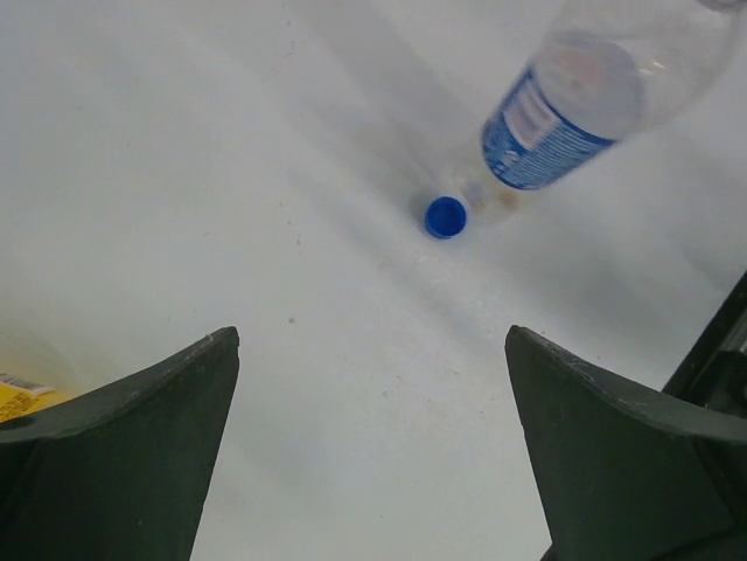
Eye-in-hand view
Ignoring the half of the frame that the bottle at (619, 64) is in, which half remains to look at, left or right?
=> left
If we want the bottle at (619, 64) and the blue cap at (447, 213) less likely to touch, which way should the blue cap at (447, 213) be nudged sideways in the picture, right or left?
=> left
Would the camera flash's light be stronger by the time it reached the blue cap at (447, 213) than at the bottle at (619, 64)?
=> no
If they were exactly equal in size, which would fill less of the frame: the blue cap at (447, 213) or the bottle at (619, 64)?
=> the blue cap
